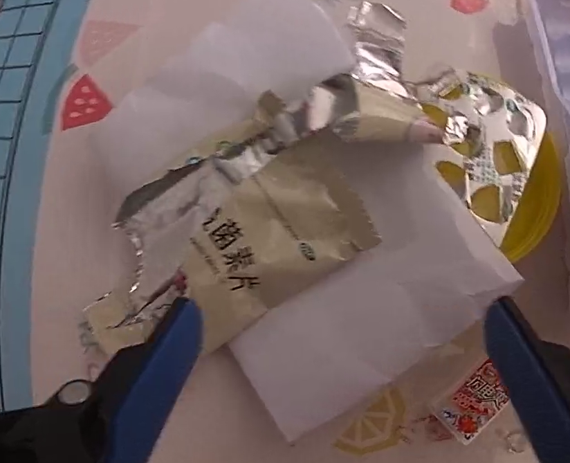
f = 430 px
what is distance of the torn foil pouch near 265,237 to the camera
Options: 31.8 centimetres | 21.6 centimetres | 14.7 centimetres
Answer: 14.7 centimetres
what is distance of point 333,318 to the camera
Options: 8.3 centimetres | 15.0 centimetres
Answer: 15.0 centimetres
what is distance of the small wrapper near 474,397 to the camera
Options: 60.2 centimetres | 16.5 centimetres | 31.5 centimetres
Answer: 16.5 centimetres
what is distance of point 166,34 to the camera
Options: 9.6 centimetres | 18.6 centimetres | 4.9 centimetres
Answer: 18.6 centimetres
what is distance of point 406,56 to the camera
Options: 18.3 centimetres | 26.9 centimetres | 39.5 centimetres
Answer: 18.3 centimetres
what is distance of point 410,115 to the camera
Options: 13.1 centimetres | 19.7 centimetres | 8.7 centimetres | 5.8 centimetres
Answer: 13.1 centimetres
